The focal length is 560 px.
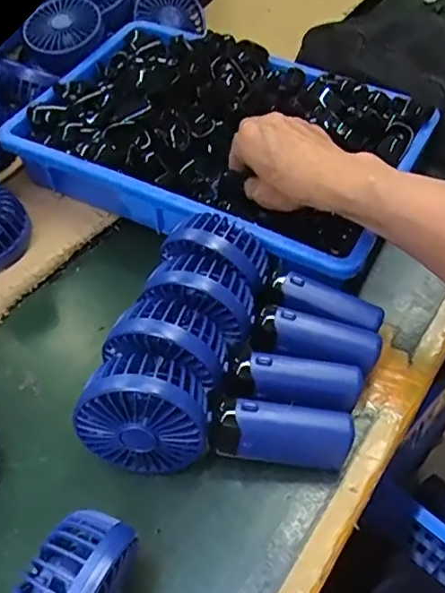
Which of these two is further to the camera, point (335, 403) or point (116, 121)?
point (116, 121)

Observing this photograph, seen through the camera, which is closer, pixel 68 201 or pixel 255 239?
pixel 255 239

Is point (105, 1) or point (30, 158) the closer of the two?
point (30, 158)

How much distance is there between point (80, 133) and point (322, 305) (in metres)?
0.28

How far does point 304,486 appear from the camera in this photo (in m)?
0.39

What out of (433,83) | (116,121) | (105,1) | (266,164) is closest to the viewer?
(266,164)

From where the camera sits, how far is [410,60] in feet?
2.01

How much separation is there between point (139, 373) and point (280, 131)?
0.750ft

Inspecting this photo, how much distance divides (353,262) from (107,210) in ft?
0.84

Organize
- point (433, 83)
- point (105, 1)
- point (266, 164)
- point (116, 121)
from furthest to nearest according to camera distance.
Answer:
point (105, 1) → point (433, 83) → point (116, 121) → point (266, 164)

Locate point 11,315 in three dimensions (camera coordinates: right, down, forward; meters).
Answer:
(-0.190, 0.017, 0.503)

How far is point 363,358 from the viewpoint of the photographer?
15.77 inches

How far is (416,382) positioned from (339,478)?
104mm

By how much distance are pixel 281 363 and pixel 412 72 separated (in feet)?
1.31

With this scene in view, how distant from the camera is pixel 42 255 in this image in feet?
1.73

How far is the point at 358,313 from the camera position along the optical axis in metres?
0.43

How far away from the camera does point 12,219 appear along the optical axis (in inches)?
19.83

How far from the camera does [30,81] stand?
0.59m

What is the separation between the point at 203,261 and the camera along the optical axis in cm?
42.5

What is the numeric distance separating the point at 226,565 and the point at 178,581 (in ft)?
0.10

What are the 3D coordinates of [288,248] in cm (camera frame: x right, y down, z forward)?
(5.3, -3.8, 44.7)

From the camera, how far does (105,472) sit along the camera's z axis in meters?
0.41

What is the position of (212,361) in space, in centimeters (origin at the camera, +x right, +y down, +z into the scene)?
(-0.7, 4.5, 38.6)
